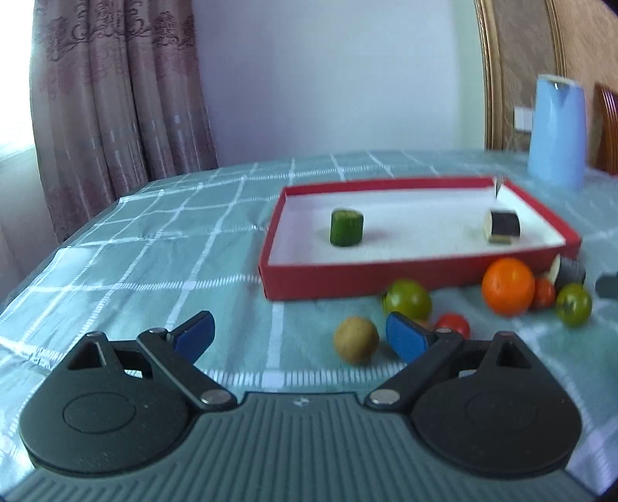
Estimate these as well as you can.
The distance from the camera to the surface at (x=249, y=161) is 50.5 inches.
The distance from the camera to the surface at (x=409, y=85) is 37.4 inches.
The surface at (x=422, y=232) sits 11.4 inches from the camera.
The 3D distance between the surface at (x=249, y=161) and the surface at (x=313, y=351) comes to 48.1 inches.
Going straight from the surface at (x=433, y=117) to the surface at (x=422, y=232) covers 37.0 inches.
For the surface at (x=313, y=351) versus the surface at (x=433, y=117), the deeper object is the surface at (x=433, y=117).
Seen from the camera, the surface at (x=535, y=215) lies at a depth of 10.3 inches.
